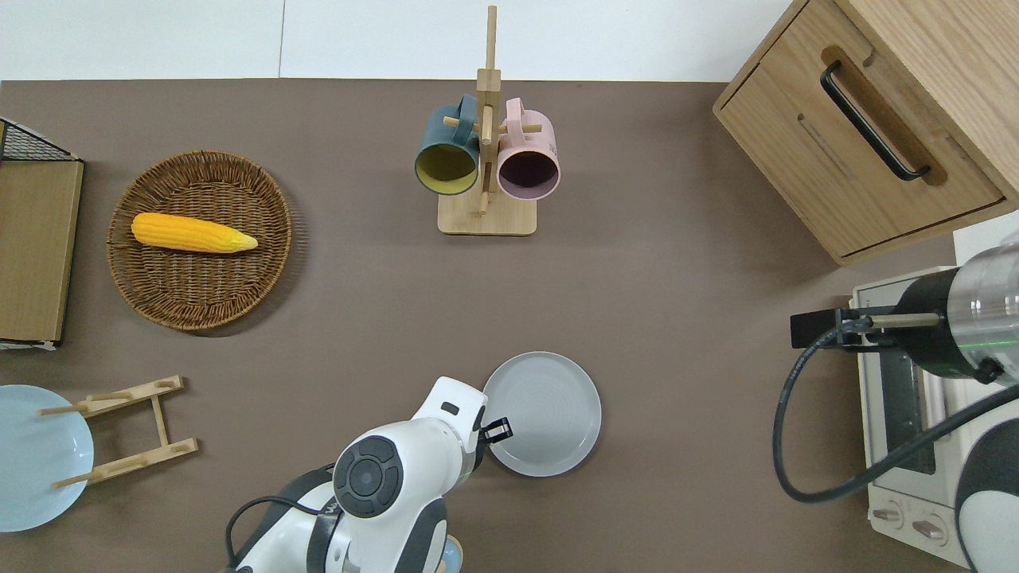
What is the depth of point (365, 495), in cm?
49.0
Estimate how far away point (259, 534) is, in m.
0.531
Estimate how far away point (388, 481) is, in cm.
49.0
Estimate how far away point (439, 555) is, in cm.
56.5
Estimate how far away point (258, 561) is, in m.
0.507
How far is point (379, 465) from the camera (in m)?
0.496
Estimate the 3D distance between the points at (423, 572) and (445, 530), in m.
0.045
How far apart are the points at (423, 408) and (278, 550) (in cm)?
20.0
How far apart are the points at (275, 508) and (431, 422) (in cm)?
17.3
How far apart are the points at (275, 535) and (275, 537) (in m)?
0.002
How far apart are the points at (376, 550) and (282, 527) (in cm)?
10.7
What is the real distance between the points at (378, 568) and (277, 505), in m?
0.127
